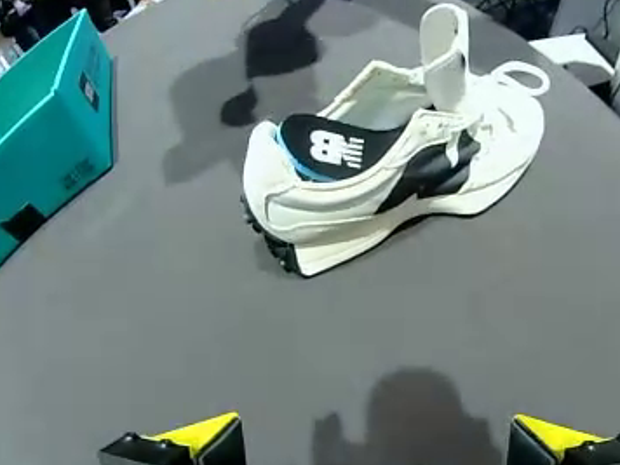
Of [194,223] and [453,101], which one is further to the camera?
[194,223]

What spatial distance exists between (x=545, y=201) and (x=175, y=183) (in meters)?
0.384

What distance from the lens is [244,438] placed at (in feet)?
0.824

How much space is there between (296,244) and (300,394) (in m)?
0.113

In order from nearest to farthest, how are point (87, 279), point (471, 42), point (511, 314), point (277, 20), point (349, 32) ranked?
point (511, 314), point (87, 279), point (471, 42), point (349, 32), point (277, 20)

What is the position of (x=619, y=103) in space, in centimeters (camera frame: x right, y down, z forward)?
(66.8, -33.8, 58.6)

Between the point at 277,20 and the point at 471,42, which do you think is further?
the point at 277,20

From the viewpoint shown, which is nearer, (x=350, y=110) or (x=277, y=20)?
(x=350, y=110)

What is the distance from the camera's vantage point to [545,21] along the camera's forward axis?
5.623ft

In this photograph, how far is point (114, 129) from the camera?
0.480 meters

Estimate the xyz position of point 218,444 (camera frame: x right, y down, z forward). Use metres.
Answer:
(-0.029, 0.058, 0.090)

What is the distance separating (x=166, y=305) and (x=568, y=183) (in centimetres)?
40.8

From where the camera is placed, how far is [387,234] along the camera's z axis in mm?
306

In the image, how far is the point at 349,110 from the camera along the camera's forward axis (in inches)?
10.92

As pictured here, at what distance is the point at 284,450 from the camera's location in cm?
23.7

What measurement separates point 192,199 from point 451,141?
25.6 cm

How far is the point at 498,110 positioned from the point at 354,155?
131 mm

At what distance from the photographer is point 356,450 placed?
0.228m

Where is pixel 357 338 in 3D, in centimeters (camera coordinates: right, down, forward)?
(3.5, 8.0, 27.0)

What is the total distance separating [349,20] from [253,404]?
54.5 cm

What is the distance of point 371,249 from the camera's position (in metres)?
0.306

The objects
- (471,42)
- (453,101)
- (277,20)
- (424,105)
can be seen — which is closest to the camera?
(453,101)

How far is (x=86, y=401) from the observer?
284 mm
